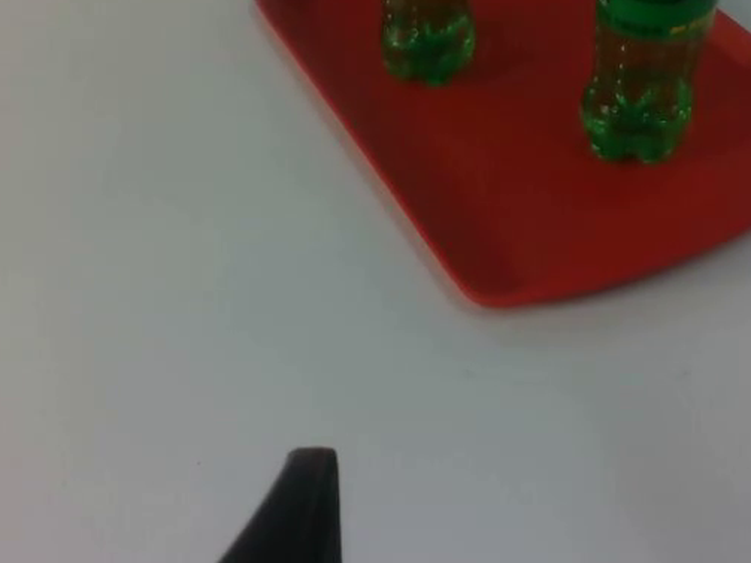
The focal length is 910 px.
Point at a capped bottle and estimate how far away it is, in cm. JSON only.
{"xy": [656, 18], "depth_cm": 45.4}
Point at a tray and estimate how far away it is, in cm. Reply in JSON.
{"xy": [506, 272], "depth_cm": 49.1}
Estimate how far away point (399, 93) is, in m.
0.589
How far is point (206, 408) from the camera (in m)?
0.456
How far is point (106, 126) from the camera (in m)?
0.594
